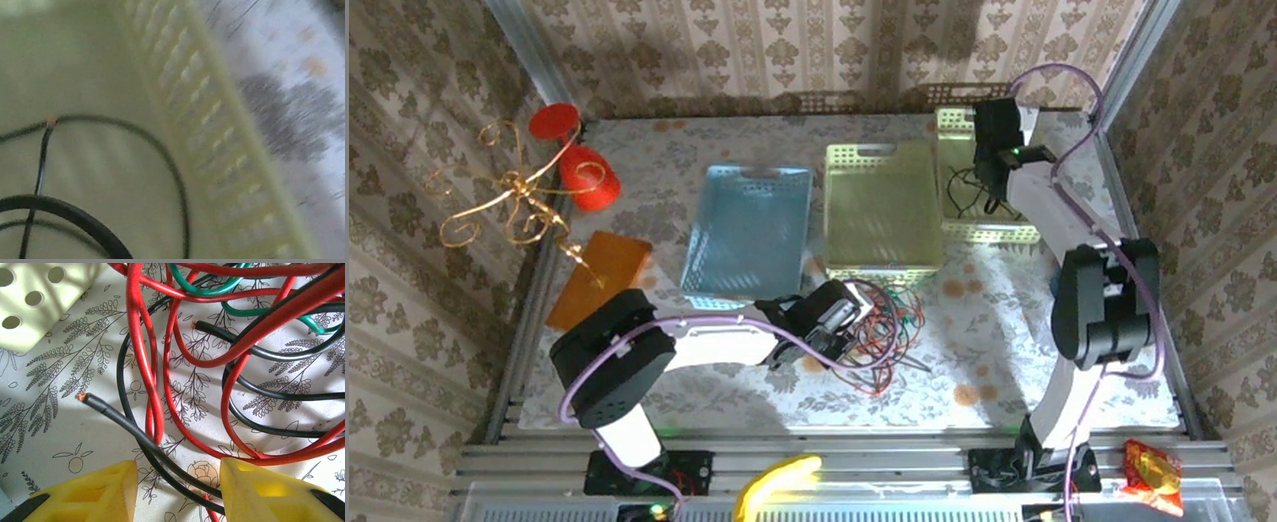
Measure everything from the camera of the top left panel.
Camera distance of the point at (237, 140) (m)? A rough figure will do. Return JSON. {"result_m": 0.22}
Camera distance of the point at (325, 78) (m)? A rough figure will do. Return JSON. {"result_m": 0.34}
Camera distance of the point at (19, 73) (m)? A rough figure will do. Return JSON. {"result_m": 0.28}
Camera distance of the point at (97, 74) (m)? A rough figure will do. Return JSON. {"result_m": 0.29}
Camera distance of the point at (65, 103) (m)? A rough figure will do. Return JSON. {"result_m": 0.28}
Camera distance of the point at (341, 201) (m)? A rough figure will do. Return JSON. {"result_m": 0.30}
